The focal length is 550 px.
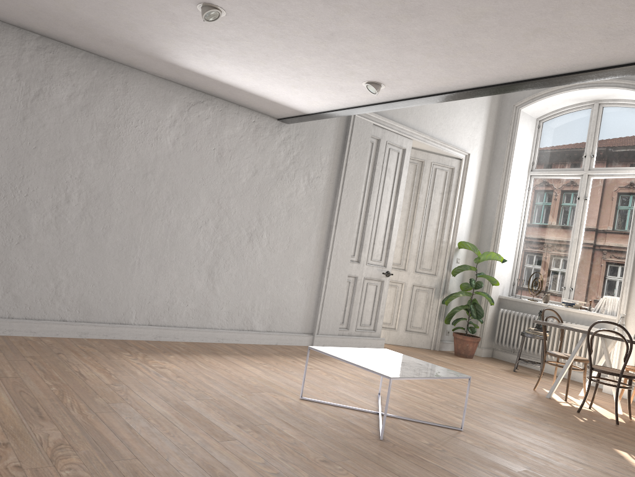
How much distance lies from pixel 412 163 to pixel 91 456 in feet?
20.5

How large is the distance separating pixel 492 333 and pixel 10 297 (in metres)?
6.44

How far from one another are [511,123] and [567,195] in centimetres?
135

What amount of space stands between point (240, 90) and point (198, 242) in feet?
5.08

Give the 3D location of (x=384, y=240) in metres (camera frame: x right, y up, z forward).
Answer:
(0.88, 0.04, 7.25)

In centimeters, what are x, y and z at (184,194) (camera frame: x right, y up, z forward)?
(-130, 48, 539)

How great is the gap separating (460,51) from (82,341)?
3791 millimetres

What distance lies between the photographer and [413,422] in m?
3.97

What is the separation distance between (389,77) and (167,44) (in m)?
1.71

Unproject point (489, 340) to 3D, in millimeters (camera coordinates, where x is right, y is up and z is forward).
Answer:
(2581, -1459, 8249)

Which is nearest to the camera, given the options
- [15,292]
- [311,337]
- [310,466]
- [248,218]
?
[310,466]

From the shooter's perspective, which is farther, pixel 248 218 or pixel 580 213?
pixel 580 213

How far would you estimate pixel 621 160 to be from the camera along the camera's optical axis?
7510 millimetres

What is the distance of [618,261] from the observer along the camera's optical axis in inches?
290

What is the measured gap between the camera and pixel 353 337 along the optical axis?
22.8 ft

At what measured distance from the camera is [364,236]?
698cm

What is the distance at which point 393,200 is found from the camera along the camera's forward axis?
7.29 meters

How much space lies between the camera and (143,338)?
5230mm

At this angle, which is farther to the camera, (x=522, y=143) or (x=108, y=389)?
(x=522, y=143)

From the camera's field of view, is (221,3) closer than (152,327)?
Yes

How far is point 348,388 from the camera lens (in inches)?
184

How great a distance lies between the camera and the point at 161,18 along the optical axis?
369cm

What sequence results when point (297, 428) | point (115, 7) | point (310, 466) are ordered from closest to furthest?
point (310, 466) < point (297, 428) < point (115, 7)
